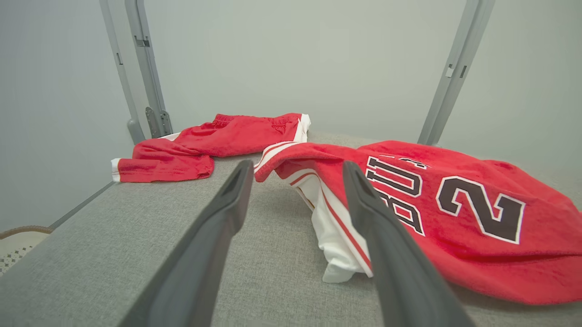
Input: The point at [488, 17] to the jersey seen at [454, 214], how far in inches?
Output: ~25.5 inches
Input: How far apart, point to point, are the point at [420, 257] and the point at [264, 225] in inches?
Output: ~8.1 inches
Input: Calculate the distance from the point at [477, 39] to the point at [385, 178]. (Unit: inches)
Output: ~24.9 inches
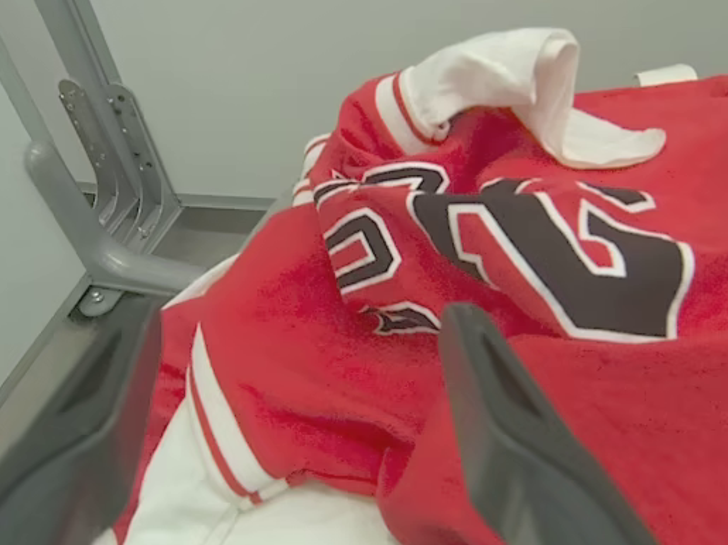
Input: The point at [682, 9] to the garment seen at [646, 367], how far in inches?
Output: ~19.7 inches
Input: How far apart, point to point, are the point at [707, 153] and the point at [369, 260] in inches?
Output: ~4.4 inches
Input: Calculate the distance from the point at [663, 283] to the point at [99, 408]. (Unit: inches)
Output: ~5.7 inches
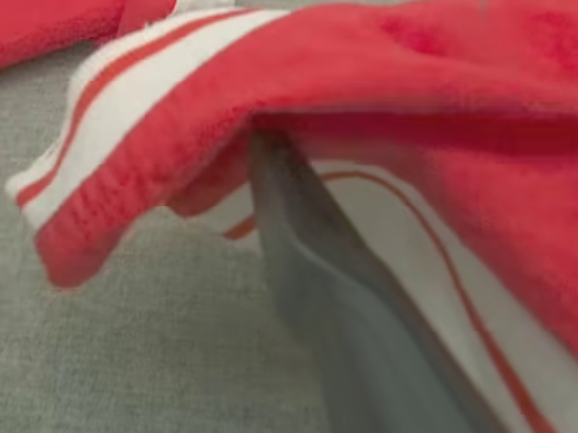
Input: The point at [496, 94] to the point at [99, 401], how far in inches?
Output: ~4.6 inches
Input: How far apart, point to point, are the point at [116, 355] and the point at [458, 196] in inches?
Output: ~4.0 inches
Input: Calculate the distance from the point at [497, 269] to the point at [286, 185]. (Unit: inches)
Output: ~1.2 inches
